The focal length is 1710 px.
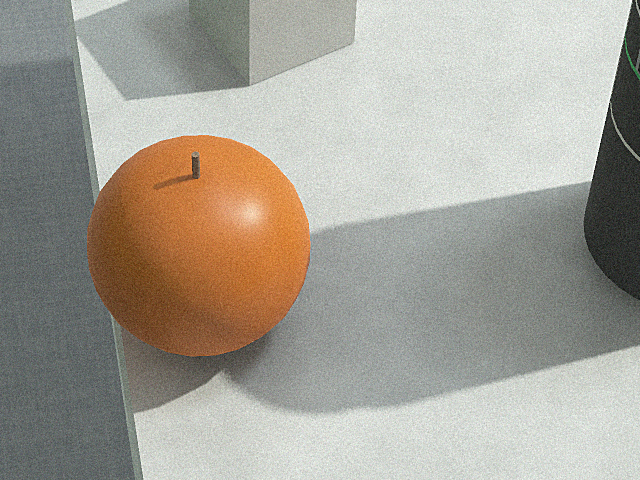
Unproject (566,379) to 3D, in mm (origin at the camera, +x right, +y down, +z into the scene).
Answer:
(84, 47, 583)

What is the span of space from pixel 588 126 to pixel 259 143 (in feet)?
0.417

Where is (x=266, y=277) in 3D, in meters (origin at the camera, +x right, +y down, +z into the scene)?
(-0.017, 0.012, 0.545)

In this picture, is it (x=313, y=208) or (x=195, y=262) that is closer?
(x=195, y=262)

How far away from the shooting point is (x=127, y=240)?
1.778ft

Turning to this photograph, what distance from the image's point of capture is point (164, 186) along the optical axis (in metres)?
0.544

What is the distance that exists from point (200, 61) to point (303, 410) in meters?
0.171

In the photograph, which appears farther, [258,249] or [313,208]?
[313,208]

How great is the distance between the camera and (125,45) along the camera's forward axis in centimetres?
68.2

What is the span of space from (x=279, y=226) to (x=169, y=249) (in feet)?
0.121

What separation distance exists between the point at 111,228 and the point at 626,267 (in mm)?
179

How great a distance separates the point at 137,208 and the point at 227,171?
31mm

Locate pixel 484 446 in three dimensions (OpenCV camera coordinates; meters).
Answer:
(0.054, 0.068, 0.565)

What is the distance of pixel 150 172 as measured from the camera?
54.9 cm

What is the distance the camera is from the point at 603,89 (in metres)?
0.674

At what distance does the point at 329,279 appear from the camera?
608 millimetres

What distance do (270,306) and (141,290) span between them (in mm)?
42

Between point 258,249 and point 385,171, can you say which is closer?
point 258,249

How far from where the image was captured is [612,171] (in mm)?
576

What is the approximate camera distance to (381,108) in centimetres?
66.4

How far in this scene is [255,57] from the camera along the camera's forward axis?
0.659 meters
